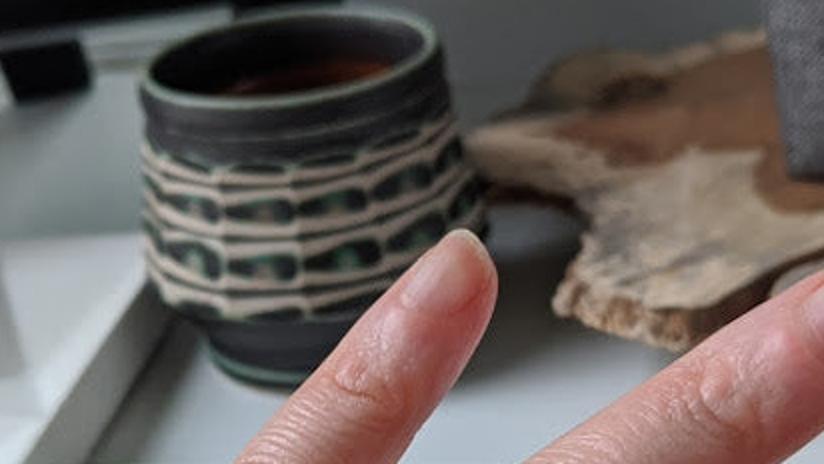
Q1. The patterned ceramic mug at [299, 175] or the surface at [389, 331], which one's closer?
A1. The surface at [389, 331] sits closer.

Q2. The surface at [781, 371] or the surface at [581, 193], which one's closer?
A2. The surface at [781, 371] sits closer.

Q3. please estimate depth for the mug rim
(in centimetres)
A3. 62.6 centimetres.

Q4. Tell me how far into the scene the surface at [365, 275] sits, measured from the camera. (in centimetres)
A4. About 59.7 centimetres from the camera.

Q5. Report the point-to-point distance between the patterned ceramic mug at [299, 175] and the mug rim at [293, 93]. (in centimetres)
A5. Estimated: 5.4 centimetres.

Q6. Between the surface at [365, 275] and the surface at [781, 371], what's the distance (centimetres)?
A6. About 20.6 centimetres apart.

